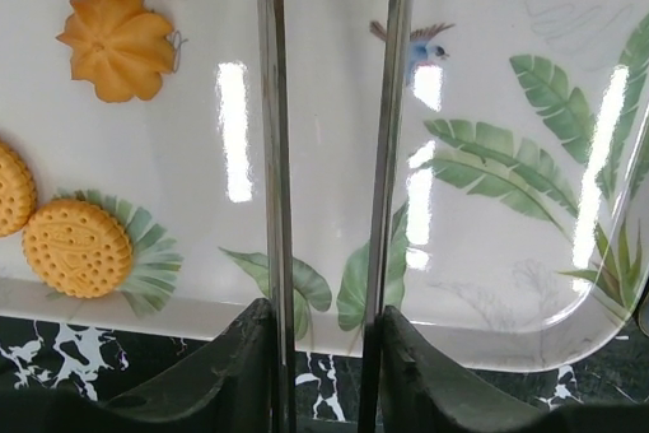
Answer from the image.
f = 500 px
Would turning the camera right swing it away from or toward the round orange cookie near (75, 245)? away from
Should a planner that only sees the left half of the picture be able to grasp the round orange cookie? yes
